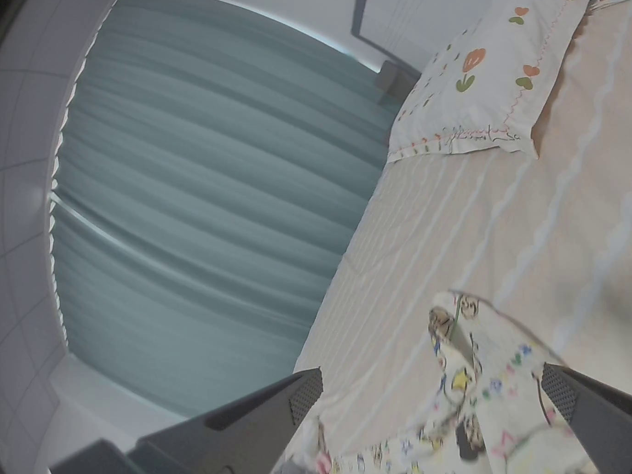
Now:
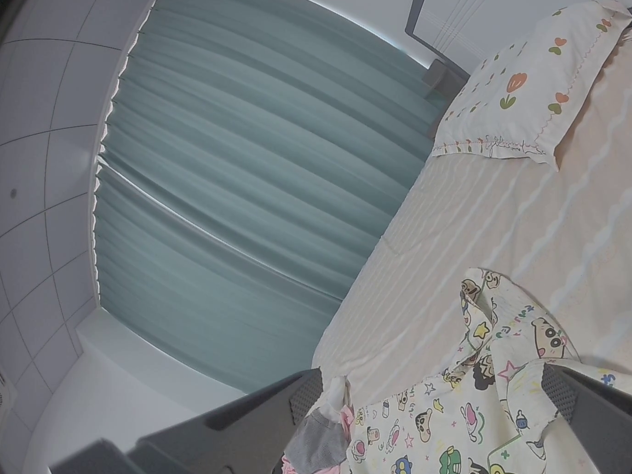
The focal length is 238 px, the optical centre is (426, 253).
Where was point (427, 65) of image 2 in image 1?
[377, 69]
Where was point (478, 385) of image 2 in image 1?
[464, 455]
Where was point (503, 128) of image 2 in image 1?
[463, 115]
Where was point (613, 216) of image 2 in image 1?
[627, 209]
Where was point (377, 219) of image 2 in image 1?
[340, 235]
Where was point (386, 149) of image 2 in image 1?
[342, 160]
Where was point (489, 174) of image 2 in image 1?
[451, 172]
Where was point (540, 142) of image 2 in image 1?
[511, 124]
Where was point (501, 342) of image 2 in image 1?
[491, 405]
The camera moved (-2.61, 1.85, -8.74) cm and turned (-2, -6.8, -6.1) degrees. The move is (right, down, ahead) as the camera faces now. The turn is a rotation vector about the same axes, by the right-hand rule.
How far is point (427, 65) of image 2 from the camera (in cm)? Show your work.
Match in image 1: (377, 69)
Lens distortion: too large to triangulate
Depth by eye: about 116.0 cm
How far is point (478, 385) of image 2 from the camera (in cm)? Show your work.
Match in image 1: (464, 455)
Lens distortion: too large to triangulate
Depth by eye: about 25.0 cm
